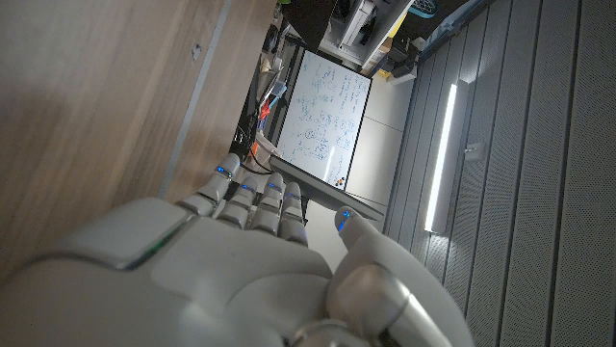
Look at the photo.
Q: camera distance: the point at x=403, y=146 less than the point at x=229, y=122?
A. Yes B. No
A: B
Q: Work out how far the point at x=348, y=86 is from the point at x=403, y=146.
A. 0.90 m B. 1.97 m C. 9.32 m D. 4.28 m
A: A
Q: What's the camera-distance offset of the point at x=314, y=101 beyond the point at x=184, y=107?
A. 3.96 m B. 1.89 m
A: B
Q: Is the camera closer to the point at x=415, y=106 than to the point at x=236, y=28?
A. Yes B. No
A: B
